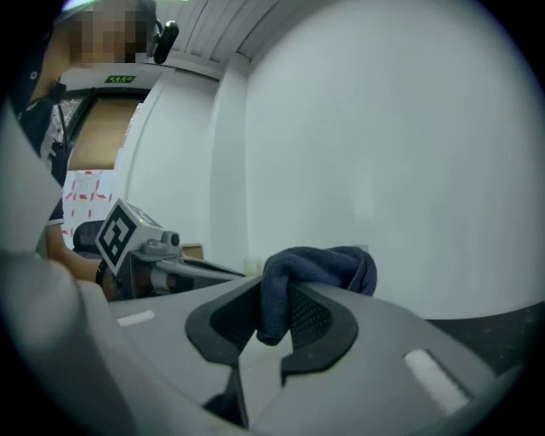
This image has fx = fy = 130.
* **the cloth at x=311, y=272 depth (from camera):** 3.8 in
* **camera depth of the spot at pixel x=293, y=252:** 4.1 in
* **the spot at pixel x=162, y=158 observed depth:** 26.1 in
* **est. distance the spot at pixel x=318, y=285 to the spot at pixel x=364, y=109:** 16.3 in
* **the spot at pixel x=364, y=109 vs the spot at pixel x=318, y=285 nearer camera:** The spot at pixel x=318, y=285
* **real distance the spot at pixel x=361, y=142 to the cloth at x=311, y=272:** 13.2 in
